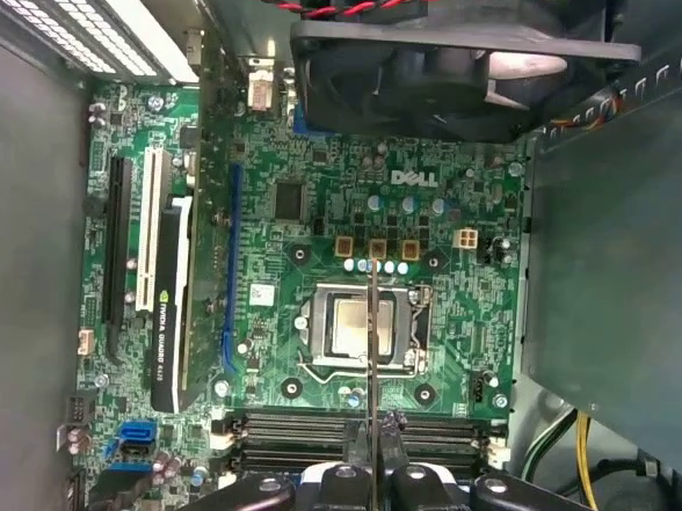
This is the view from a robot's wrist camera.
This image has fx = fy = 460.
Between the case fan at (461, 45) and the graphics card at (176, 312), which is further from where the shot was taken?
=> The graphics card
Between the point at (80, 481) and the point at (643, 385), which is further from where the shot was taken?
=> The point at (80, 481)
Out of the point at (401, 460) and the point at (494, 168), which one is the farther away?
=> The point at (494, 168)
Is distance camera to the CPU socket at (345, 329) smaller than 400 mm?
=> Yes
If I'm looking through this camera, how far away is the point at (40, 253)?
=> 226 mm
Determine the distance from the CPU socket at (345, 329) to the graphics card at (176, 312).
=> 98 mm
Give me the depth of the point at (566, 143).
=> 234 mm
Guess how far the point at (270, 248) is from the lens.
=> 258 mm
